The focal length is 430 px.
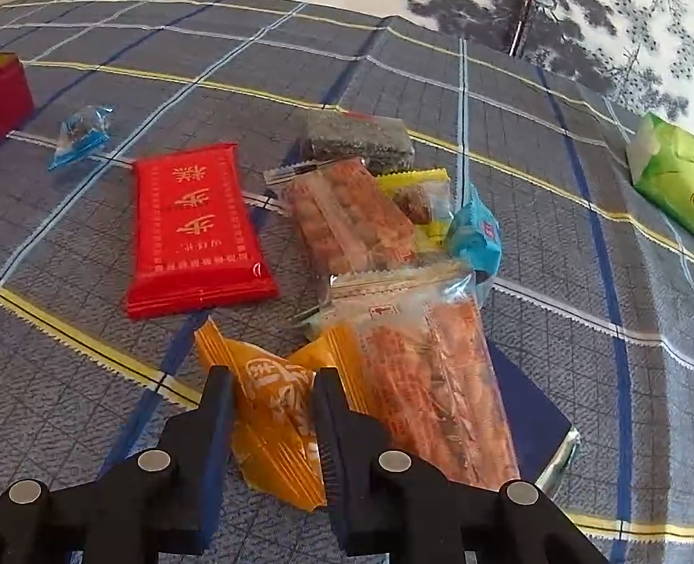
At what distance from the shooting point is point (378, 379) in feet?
0.45

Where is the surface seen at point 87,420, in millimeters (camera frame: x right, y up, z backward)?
(-94, -53, -132)

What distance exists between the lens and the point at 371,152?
0.23m

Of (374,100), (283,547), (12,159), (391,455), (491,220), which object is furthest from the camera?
(374,100)

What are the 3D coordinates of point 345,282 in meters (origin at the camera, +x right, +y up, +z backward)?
(0.000, 0.000, -0.160)

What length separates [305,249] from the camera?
202 millimetres

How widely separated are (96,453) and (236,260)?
9.7 centimetres

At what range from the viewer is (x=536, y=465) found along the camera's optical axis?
0.14 metres

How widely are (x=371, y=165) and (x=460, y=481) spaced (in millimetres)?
170

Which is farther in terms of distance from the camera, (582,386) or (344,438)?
(582,386)

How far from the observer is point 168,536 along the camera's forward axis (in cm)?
5.8

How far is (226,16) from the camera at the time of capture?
1.322 ft

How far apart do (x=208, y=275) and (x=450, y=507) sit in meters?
0.14

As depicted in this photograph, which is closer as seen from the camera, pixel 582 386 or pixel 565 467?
pixel 565 467

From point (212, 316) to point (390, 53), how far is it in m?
0.34

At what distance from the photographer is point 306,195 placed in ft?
0.66

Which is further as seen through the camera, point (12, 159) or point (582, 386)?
point (12, 159)

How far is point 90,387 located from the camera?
140 mm

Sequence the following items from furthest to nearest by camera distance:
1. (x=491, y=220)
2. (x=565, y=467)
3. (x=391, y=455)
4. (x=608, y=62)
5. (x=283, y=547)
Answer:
(x=608, y=62)
(x=491, y=220)
(x=565, y=467)
(x=283, y=547)
(x=391, y=455)

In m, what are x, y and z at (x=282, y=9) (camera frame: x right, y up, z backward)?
(-0.066, 0.333, -0.442)

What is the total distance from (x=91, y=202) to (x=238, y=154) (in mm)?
91

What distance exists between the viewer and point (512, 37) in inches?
21.96

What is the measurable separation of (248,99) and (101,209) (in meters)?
0.14
